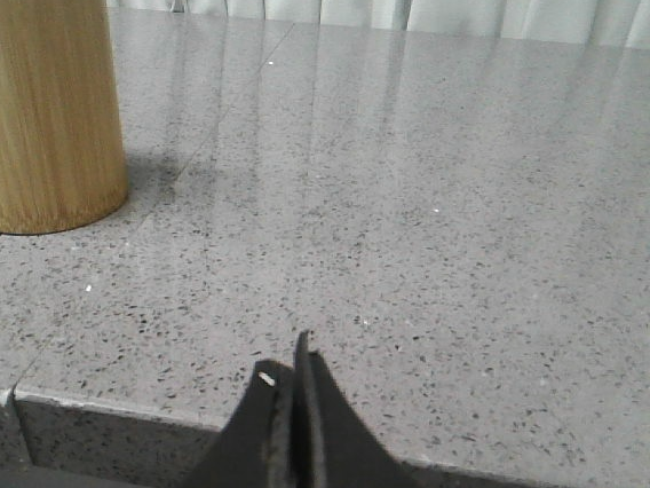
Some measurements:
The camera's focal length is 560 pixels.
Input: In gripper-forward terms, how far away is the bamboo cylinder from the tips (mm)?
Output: 141
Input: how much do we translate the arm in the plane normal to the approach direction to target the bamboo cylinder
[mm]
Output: left by 109, then up by 63
